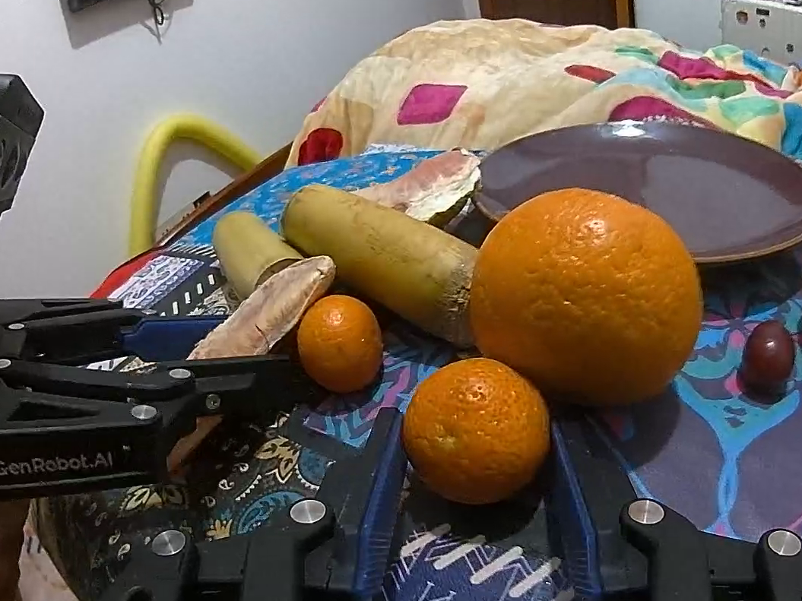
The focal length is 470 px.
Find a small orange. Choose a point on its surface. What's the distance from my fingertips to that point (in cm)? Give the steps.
Where the fingertips would meet: pixel (475, 440), depth ≈ 12.9 cm
Small orange: pixel (474, 428), depth ≈ 10.2 cm
Forward = object depth - fingertip depth = 10.2 - 12.9 = -2.7 cm
Right of the fingertips ≈ 0.0 cm
Down from the fingertips ≈ -1.0 cm
Straight-line distance = sqrt(forward^2 + right^2 + down^2) = sqrt((-2.7)^2 + 0.0^2 + (-1.0)^2) = 2.9 cm
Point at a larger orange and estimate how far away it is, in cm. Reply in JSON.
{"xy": [584, 298], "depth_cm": 10.2}
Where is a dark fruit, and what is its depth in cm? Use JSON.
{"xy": [765, 367], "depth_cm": 12.7}
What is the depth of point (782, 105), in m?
0.420
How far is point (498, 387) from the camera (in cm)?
10.8
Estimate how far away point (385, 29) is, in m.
1.817
